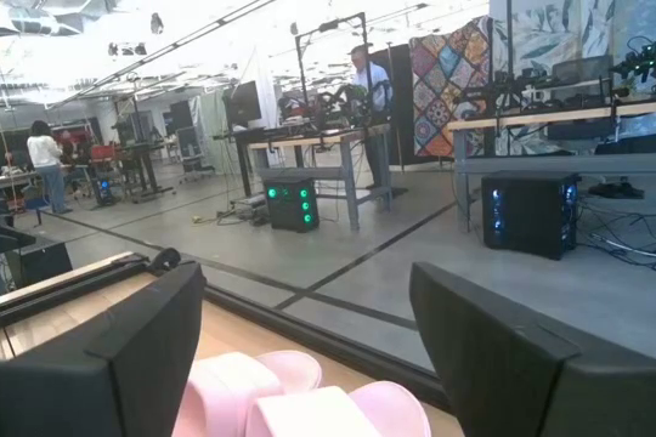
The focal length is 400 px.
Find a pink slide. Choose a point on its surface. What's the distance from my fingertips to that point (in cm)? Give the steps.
Where the fingertips would meet: at (311, 285), depth ~ 10.9 cm
Pink slide: at (378, 412), depth ~ 29.8 cm
Ahead = object depth - fingertip depth = 29.8 - 10.9 = 18.9 cm
Right of the fingertips ~ 7.0 cm
Down from the fingertips ~ 12.9 cm
Total distance = sqrt(ahead**2 + right**2 + down**2) = sqrt(18.9**2 + 7.0**2 + 12.9**2) = 23.9 cm
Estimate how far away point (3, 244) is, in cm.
55.7
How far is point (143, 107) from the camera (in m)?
4.965
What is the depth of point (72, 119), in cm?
476.2
